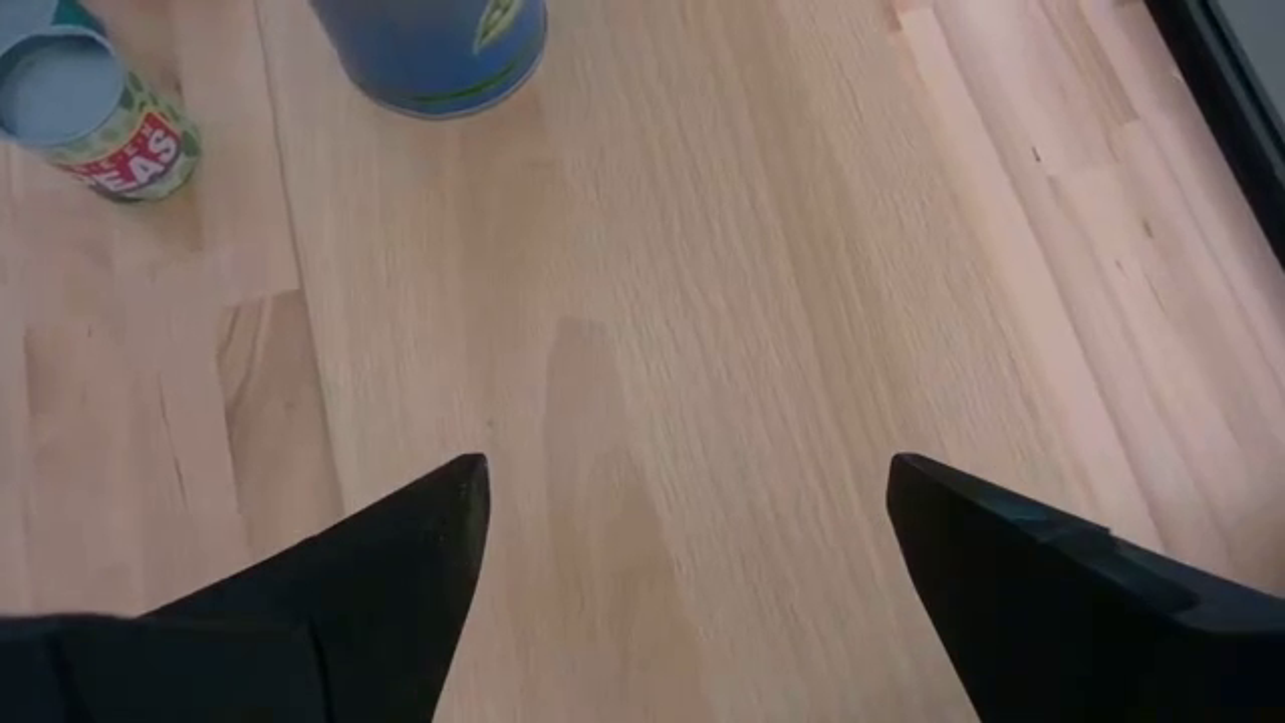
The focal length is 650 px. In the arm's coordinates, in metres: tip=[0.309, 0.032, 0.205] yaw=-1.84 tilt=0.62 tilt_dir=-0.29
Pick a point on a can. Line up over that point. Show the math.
Can: pixel (83, 111)
Spot straight below the gripper: (674, 502)
Offset right in the picture ≈ -0.266 m
Offset up in the picture ≈ 0.183 m
Picture right, in the arm's axes = (cos(yaw), sin(yaw)) = (cos(-1.84), sin(-1.84)) = (-0.266, -0.964)
Picture up, in the arm's axes = (-sin(yaw), cos(yaw)) = (0.964, -0.266)
Move = offset right · picture right + offset up · picture up = -0.266 · (-0.266, -0.964) + 0.183 · (0.964, -0.266) = (0.247, 0.208) m
Goal = tip + move = (0.309, 0.032) + (0.247, 0.208) = (0.556, 0.240) m
Distance to move = √(0.247² + 0.208²) = 0.323 m
Lined up to begin with (within 0.02 m)? 0.323 ≥ 0.02, so no
